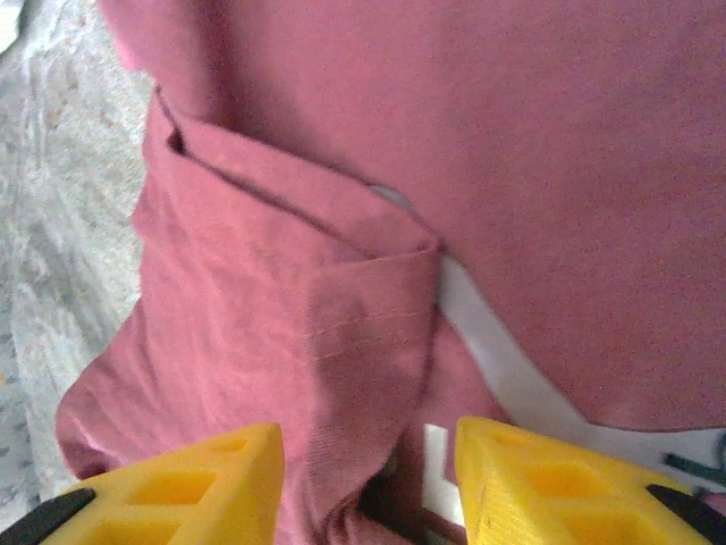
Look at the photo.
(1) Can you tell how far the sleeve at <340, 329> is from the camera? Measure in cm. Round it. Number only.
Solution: 10
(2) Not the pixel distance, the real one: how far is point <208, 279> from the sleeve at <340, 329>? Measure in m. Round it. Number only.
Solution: 0.06
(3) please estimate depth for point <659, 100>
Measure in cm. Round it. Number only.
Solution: 7
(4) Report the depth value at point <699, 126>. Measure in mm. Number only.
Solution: 68
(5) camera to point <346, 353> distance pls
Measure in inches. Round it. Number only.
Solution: 4
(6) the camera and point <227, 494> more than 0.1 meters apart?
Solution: nope
